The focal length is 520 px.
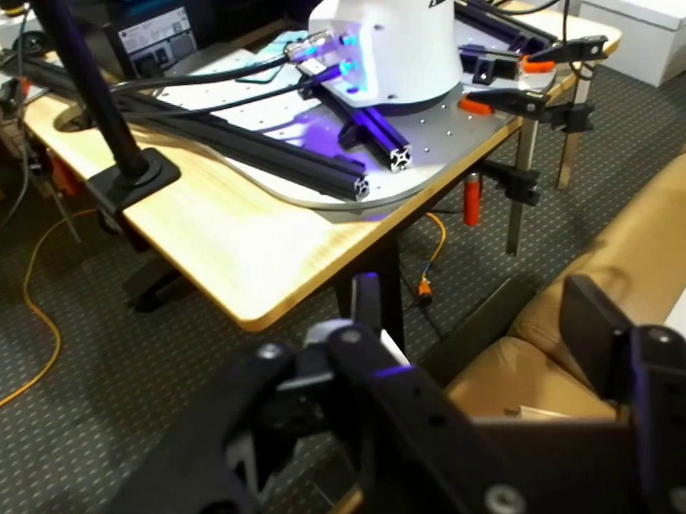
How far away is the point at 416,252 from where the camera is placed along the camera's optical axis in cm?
143.9

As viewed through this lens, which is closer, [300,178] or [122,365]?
[300,178]

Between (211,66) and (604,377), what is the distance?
29.73 inches

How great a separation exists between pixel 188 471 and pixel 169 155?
597 mm

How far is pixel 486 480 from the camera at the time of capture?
0.234 ft

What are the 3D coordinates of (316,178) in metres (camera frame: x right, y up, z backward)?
(-0.027, 0.081, -0.542)

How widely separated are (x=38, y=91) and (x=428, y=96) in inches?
21.70

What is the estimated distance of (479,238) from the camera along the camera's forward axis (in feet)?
4.759

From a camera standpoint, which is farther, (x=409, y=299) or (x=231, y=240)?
(x=409, y=299)

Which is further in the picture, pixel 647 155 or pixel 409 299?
pixel 647 155

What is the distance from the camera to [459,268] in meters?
1.380

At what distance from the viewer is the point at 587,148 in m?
1.689

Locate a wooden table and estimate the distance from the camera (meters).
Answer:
(240, 263), 0.504 meters

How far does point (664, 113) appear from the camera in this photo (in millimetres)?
1790

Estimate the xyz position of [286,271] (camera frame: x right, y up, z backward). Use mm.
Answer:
(-52, -14, -490)

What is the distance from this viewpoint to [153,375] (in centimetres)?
128.0

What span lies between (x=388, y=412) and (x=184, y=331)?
1341mm

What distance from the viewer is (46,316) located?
1443 millimetres
